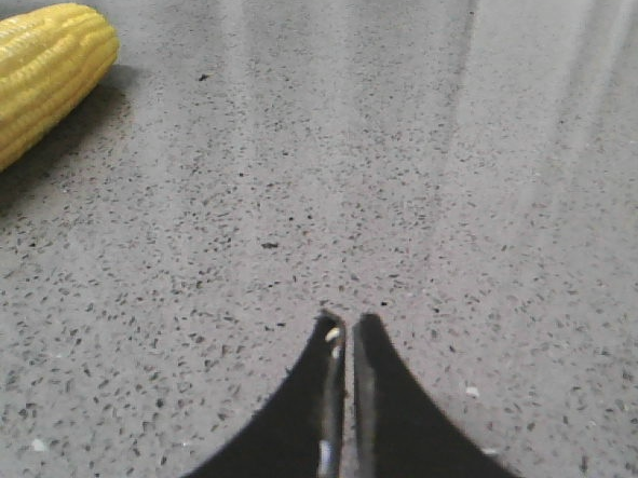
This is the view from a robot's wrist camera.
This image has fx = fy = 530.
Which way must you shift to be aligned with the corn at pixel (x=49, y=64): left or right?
left
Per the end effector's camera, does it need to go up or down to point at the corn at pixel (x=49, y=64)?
up
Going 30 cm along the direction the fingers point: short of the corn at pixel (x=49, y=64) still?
no
